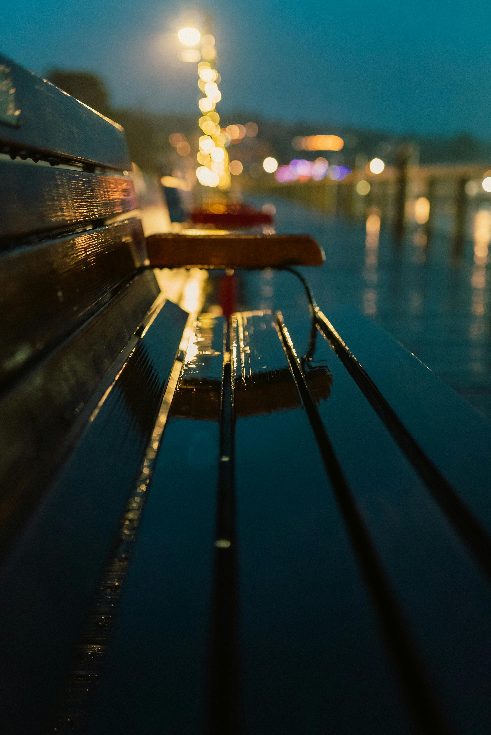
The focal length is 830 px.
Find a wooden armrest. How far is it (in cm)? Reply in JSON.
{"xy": [233, 251], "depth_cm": 188.7}
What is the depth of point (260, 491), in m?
1.628
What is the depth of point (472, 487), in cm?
162.0
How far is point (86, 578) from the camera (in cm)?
157.9
